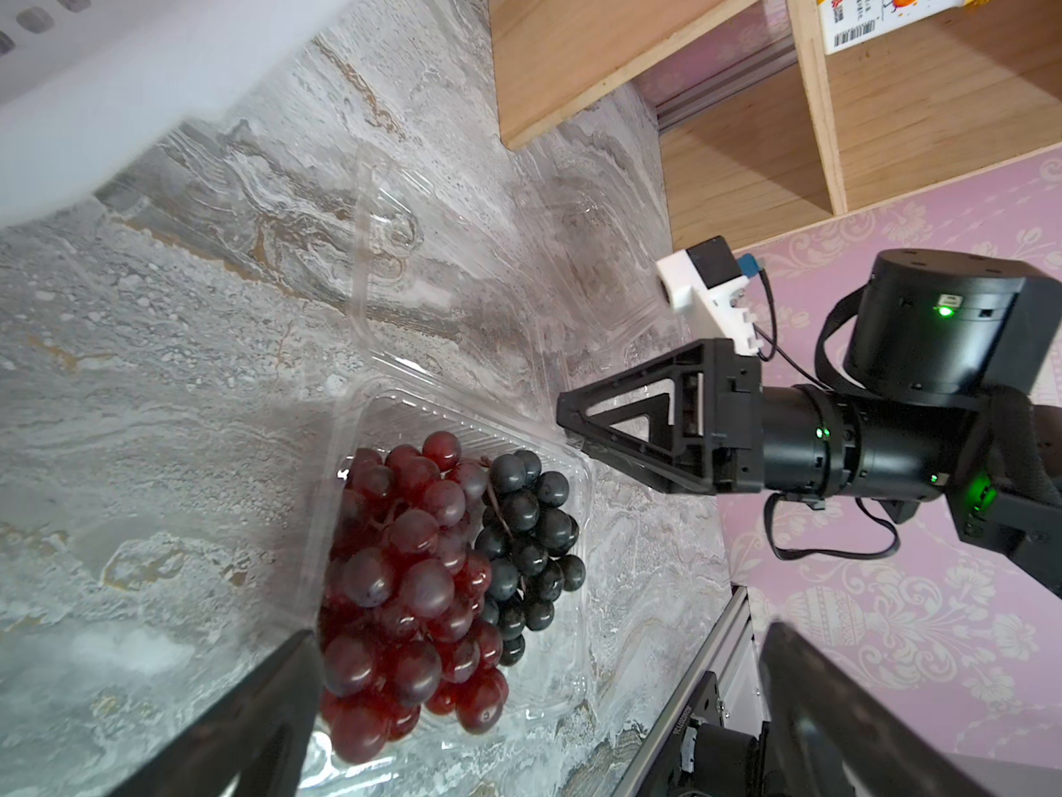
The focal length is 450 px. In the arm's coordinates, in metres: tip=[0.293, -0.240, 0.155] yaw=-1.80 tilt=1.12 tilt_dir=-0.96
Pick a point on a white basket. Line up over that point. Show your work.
White basket: pixel (13, 120)
Going straight down, the gripper lands at: (250, 590)
Offset right in the picture ≈ -0.088 m
Offset up in the picture ≈ 0.081 m
Picture right, in the arm's axes = (cos(yaw), sin(yaw)) = (cos(-1.80), sin(-1.80)) = (-0.227, -0.974)
Picture up, in the arm's axes = (-sin(yaw), cos(yaw)) = (0.974, -0.227)
Move = offset right × picture right + offset up × picture up = -0.088 × (-0.227, -0.974) + 0.081 × (0.974, -0.227) = (0.099, 0.067) m
New position = tip + move = (0.293, -0.240) + (0.099, 0.067) = (0.392, -0.173) m
Length of the move = √(0.099² + 0.067²) = 0.120 m
Lined up already (within 0.02 m)? 0.120 ≥ 0.02, so no
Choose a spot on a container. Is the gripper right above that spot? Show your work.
Container: pixel (453, 378)
Going straight down, the gripper lands at: (250, 590)
Offset right in the picture ≈ 0.098 m
Offset up in the picture ≈ 0.105 m
Picture right, in the arm's axes = (cos(yaw), sin(yaw)) = (cos(-1.80), sin(-1.80)) = (-0.227, -0.974)
Picture up, in the arm's axes = (-sin(yaw), cos(yaw)) = (0.974, -0.227)
Move = offset right × picture right + offset up × picture up = 0.098 × (-0.227, -0.974) + 0.105 × (0.974, -0.227) = (0.080, -0.119) m
New position = tip + move = (0.293, -0.240) + (0.080, -0.119) = (0.373, -0.359) m
Length of the move = √(0.080² + (-0.119)²) = 0.143 m
Lined up (within 0.02 m)? 0.143 ≥ 0.02, so no
